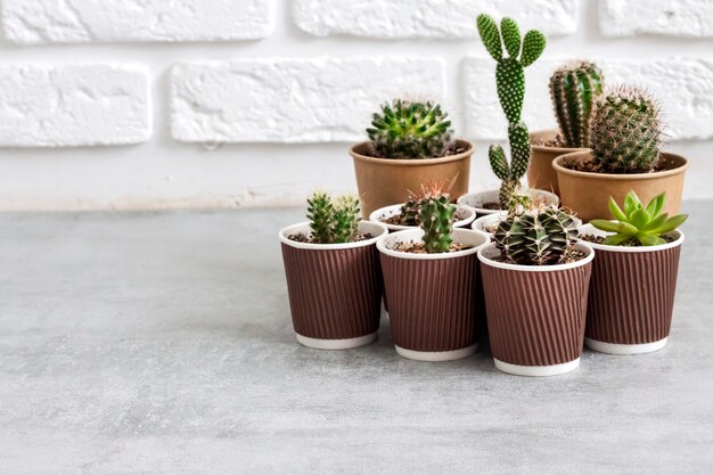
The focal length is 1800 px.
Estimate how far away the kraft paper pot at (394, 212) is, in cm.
108.2
